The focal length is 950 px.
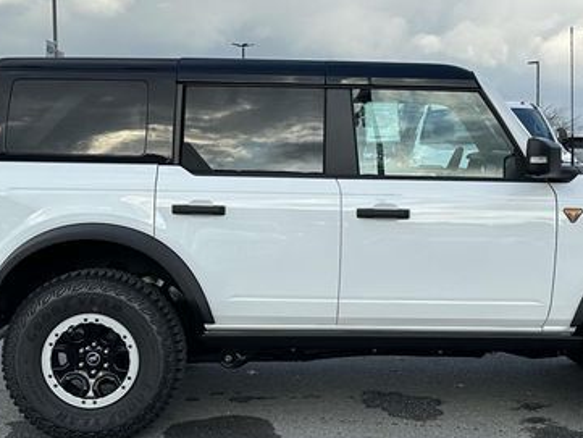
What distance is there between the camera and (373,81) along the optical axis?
15.0 feet

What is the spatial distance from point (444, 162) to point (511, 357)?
220cm

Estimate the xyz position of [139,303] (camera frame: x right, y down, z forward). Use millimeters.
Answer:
(-705, 393, 4479)

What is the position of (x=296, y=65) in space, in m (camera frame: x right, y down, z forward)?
(0.03, -0.74, 4.62)

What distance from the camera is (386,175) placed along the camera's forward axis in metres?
4.50

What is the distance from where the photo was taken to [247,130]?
4566 mm

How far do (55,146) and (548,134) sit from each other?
28.1ft

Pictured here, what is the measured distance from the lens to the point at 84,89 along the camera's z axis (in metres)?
4.64

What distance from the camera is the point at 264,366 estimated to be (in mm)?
6093

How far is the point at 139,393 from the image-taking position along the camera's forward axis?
4499 millimetres

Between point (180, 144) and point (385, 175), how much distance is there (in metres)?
0.98

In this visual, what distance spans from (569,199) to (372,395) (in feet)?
5.55

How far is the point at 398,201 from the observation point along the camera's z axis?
14.5 ft

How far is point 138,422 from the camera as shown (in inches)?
178

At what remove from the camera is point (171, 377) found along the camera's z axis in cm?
450

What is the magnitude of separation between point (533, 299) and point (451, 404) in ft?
3.26

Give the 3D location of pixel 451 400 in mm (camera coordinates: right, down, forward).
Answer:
(895, 1014, 5241)

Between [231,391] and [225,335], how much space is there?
1015mm
